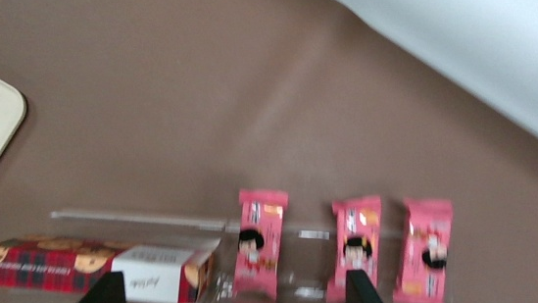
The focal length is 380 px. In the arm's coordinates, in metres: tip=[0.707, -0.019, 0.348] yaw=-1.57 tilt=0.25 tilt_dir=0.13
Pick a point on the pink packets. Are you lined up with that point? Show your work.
Pink packets: pixel (261, 243)
Where the gripper would land: (265, 220)
Error right in the image ≈ -0.005 m
Error up in the image ≈ -0.026 m
Image right, in the arm's axes = (cos(yaw), sin(yaw)) = (cos(-1.57), sin(-1.57)) = (0.001, -1.000)
Image up, in the arm's axes = (-sin(yaw), cos(yaw)) = (1.000, 0.001)
Move = error right × image right + error up × image up = -0.005 × (0.001, -1.000) + (-0.026) × (1.000, 0.001) = (-0.026, 0.005) m
New position = tip + move = (0.707, -0.019) + (-0.026, 0.005) = (0.681, -0.014) m
Distance to move = √((-0.026)² + 0.005²) = 0.026 m
Lined up (within 0.02 m)? 0.026 ≥ 0.02, so no
